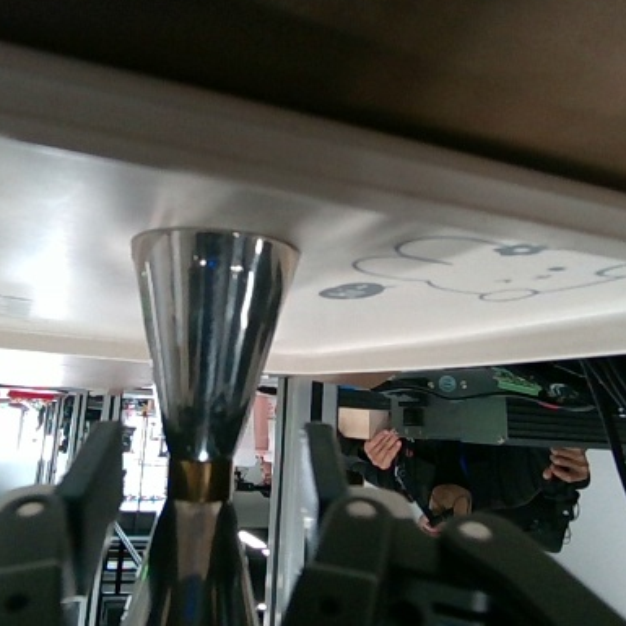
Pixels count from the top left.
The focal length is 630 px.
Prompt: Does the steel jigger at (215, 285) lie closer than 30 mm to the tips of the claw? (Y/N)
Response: N

